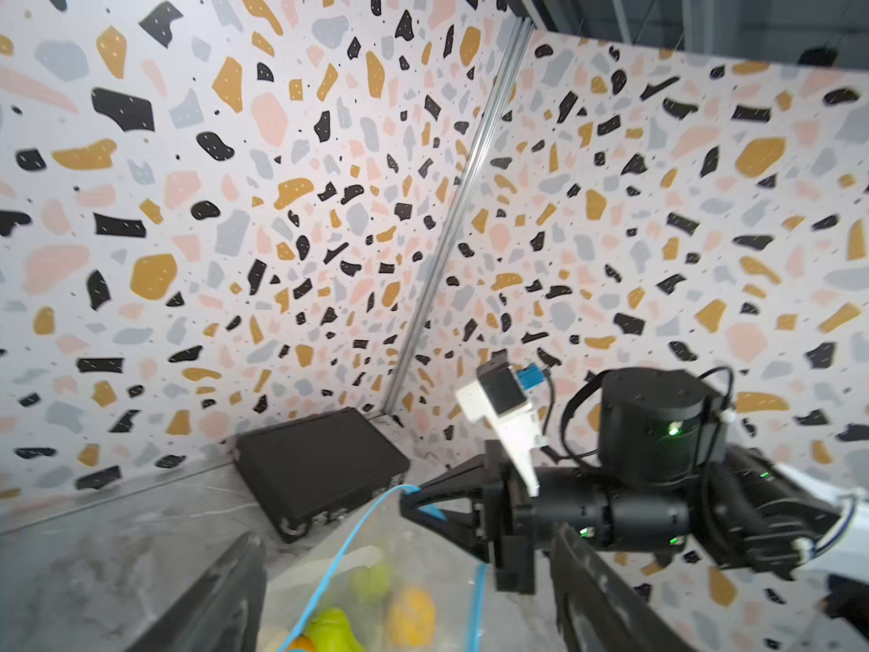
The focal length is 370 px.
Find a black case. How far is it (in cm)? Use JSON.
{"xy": [314, 465], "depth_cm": 66.8}
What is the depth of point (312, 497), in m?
0.606
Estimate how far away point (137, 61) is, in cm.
39.5
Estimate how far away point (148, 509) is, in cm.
55.6
